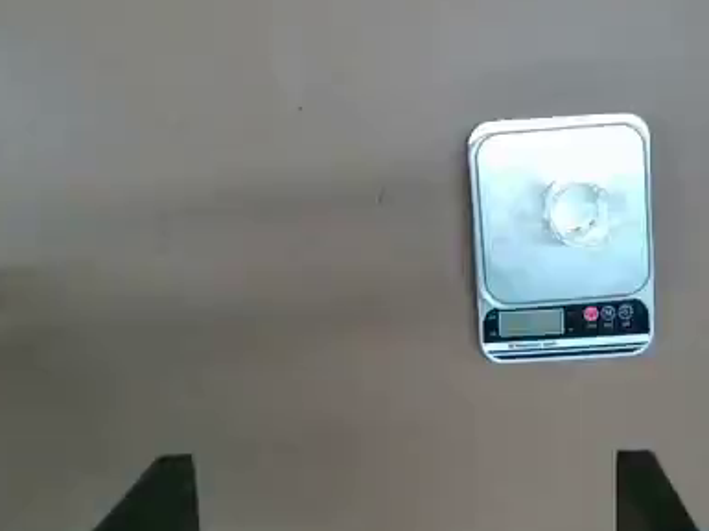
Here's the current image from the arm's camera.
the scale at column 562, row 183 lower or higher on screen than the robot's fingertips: Higher.
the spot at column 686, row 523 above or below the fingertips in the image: Below.
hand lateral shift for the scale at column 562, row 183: Right 95 millimeters.
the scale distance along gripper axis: 419 millimeters.
